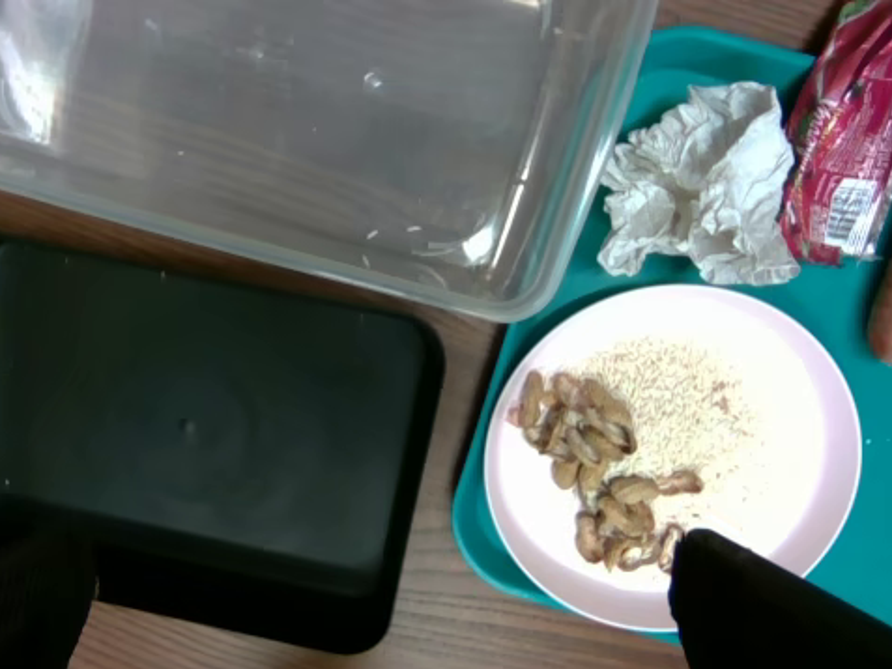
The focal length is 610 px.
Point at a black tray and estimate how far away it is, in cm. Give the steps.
Location: (206, 410)
Opposite edges: (120, 603), (187, 277)
Apparent span = sqrt((187 - 120)^2 + (603 - 277)^2) = 333 px
Real span: about 18.5 cm
Distance = focal length * real span / apparent span = 610 * 18.5 / 333 = 33.9 cm
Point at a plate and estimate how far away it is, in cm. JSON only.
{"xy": [713, 318], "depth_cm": 30.3}
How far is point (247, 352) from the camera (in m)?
0.337
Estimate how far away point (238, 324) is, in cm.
33.5
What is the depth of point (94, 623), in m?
0.370
